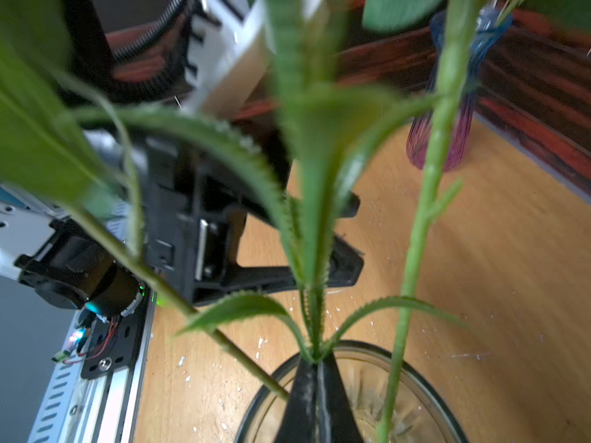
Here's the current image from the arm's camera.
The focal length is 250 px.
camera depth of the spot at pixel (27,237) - 28.0 centimeters.
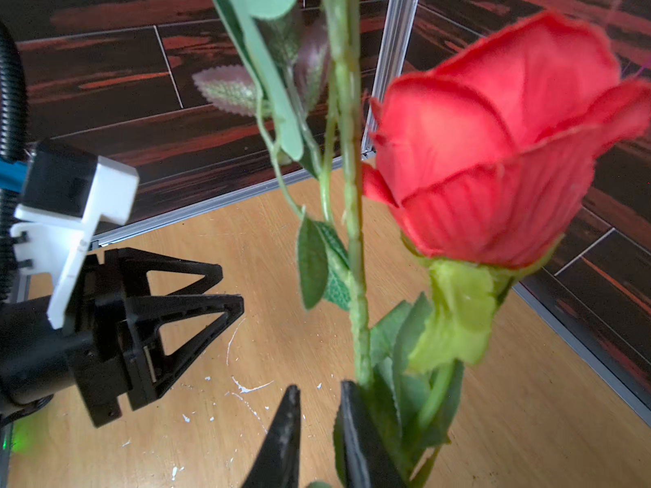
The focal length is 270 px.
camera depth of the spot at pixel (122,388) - 15.8 centimeters.
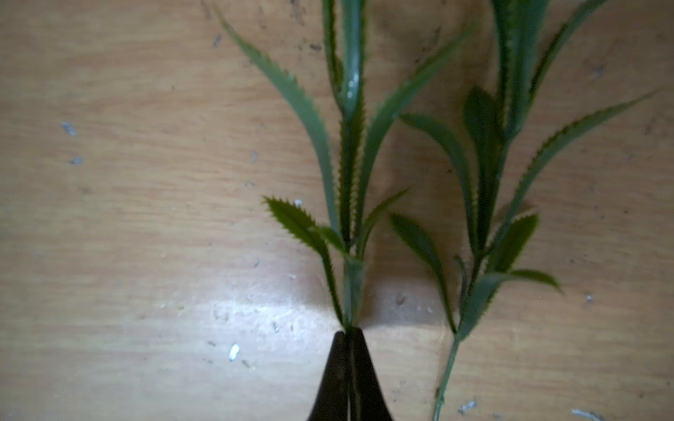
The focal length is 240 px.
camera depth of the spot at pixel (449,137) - 8.3 centimeters.
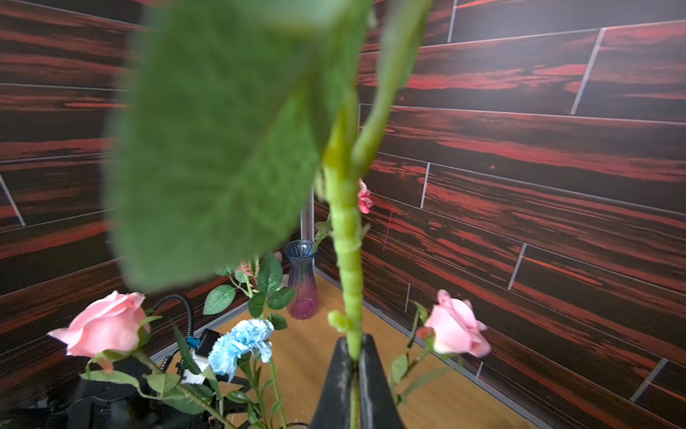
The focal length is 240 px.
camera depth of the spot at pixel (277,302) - 33.3 centimeters.
